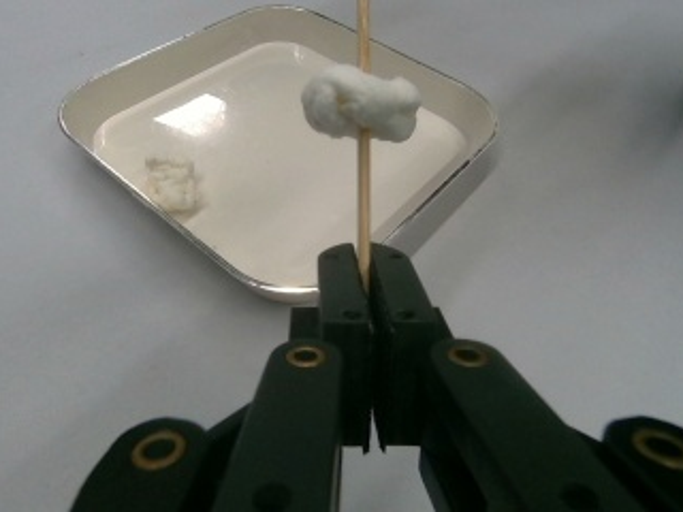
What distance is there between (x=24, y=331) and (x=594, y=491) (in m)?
0.16

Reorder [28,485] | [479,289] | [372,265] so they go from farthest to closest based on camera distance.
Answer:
[479,289] > [28,485] > [372,265]

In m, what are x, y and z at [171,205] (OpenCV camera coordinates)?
(-0.064, -0.019, 0.171)

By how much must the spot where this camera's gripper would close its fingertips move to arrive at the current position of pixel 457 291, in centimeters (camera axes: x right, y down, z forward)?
(4.0, 0.5, 6.1)

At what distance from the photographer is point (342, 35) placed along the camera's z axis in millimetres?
248

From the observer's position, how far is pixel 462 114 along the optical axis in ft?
0.75

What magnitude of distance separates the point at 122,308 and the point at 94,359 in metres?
0.02

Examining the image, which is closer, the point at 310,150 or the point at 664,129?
the point at 310,150

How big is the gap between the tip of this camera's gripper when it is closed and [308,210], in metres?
0.08

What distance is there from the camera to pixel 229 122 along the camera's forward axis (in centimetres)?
21.5

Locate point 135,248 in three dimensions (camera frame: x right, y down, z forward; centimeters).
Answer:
(-7.7, -0.3, 16.8)

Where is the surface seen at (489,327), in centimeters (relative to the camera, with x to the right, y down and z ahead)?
(5.2, 2.5, 16.7)

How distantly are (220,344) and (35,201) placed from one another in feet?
0.33

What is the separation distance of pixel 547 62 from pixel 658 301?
0.17 m

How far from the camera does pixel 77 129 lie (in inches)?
7.41

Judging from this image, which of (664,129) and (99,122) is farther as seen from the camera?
(664,129)

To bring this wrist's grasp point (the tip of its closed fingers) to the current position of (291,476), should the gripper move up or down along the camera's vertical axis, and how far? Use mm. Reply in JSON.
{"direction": "down", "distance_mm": 16}

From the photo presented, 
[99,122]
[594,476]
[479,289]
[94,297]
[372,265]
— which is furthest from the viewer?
[99,122]

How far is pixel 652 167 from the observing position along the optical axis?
9.16 inches

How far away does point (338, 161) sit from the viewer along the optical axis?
0.21m

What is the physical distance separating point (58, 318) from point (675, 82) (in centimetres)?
34.5

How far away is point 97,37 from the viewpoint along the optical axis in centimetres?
25.1

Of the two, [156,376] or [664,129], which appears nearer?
[156,376]

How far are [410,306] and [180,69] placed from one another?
200mm

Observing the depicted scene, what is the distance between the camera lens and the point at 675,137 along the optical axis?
0.818ft

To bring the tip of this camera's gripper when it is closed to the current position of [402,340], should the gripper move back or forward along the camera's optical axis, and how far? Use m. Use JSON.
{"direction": "back", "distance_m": 0.038}

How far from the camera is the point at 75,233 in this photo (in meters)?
0.17
